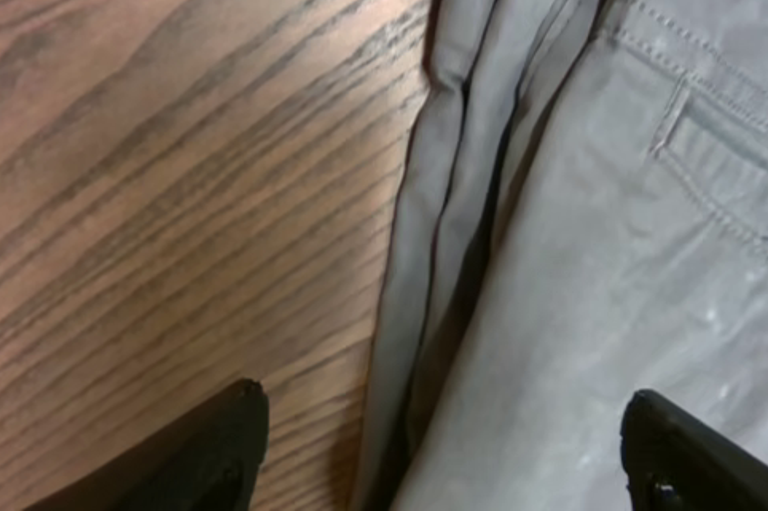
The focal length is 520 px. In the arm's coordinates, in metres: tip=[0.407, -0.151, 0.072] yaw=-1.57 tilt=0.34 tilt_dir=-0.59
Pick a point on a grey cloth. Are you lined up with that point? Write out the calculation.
Grey cloth: at (676, 226)
Going straight down, the gripper lands at: (401, 283)
Gap right in the picture ≈ 0.096 m
Gap up in the picture ≈ 0.018 m
Picture right, in the arm's axes = (cos(yaw), sin(yaw)) = (cos(-1.57), sin(-1.57)) = (0.001, -1.000)
Picture up, in the arm's axes = (-sin(yaw), cos(yaw)) = (1.000, 0.001)
Move = gap right * picture right + gap up * picture up = 0.096 * (0.001, -1.000) + 0.018 * (1.000, 0.001) = (0.018, -0.096) m
Target = tip + move = (0.407, -0.151) + (0.018, -0.096) = (0.425, -0.247) m
Distance to move = sqrt(0.018^2 + (-0.096)^2) = 0.098 m
Lined up (within 0.02 m)? 0.098 >= 0.02, so no
